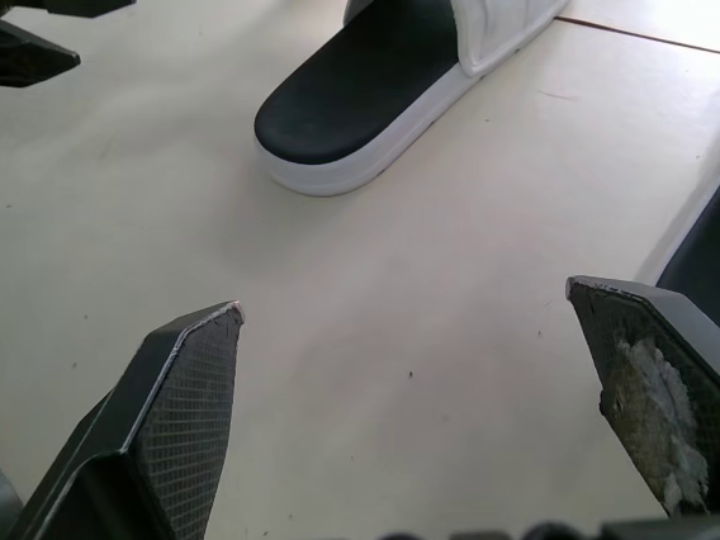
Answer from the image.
- Tell me the distance from the viewpoint to the spot at (600,64).
[A] 573 millimeters
[B] 264 millimeters
[C] 2700 millimeters
[D] 1244 millimeters
- [B]
- Depth check: which is nearer the camera, the spot at (151,445) or the spot at (346,203)?
[A] the spot at (151,445)
[B] the spot at (346,203)
- [A]
- Length of the straight line joining the spot at (642,104) and the spot at (600,64)?
[A] 79 millimeters
[B] 8 millimeters
[C] 37 millimeters
[D] 18 millimeters
- [C]
- Taking depth into account, what's the distance between the spot at (645,114) and the spot at (151,445)?
[A] 263 millimeters
[B] 426 millimeters
[C] 163 millimeters
- [A]
- I want to know how far the spot at (572,117) is from the camera.
[A] 246 millimeters
[B] 383 millimeters
[C] 596 millimeters
- [A]
